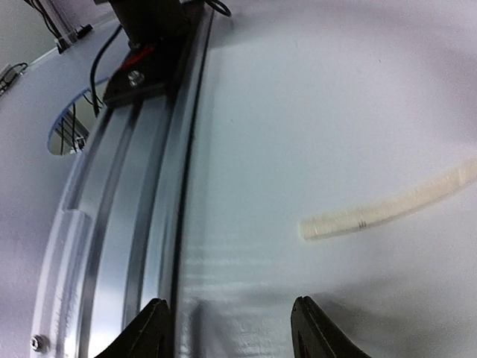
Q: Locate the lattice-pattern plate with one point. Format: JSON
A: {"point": null}
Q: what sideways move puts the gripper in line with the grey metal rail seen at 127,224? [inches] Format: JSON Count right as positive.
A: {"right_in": -2.3}
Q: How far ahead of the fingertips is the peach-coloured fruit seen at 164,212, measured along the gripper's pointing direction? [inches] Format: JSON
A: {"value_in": null}
